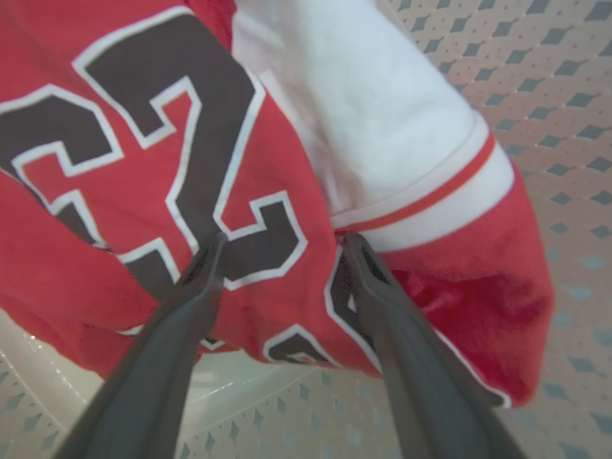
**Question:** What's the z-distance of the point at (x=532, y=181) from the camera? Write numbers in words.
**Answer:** Thirteen centimetres

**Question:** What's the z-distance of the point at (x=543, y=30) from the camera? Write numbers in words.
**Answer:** Ten centimetres

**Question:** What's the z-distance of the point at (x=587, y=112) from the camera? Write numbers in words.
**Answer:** Ten centimetres

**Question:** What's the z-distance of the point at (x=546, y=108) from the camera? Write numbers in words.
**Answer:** Twelve centimetres

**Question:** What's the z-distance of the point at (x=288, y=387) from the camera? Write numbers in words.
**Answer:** Sixteen centimetres

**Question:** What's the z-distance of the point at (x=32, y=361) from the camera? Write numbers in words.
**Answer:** Fifteen centimetres

